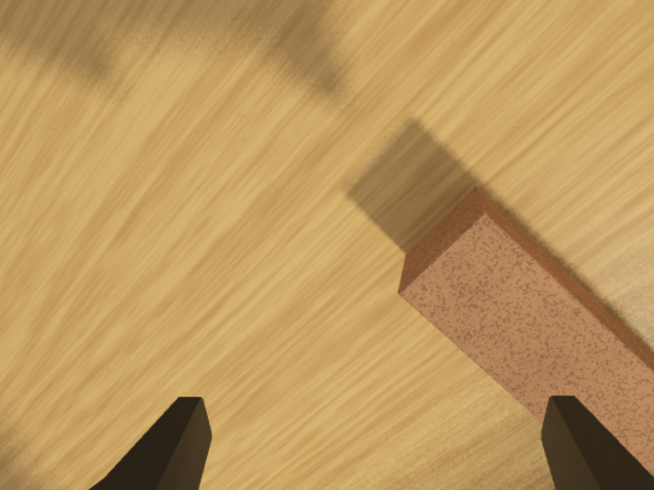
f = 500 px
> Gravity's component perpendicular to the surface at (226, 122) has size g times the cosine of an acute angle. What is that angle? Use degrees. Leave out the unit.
0
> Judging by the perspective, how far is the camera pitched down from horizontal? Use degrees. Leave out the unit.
68
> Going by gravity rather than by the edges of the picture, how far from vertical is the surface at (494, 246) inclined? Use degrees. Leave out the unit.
90
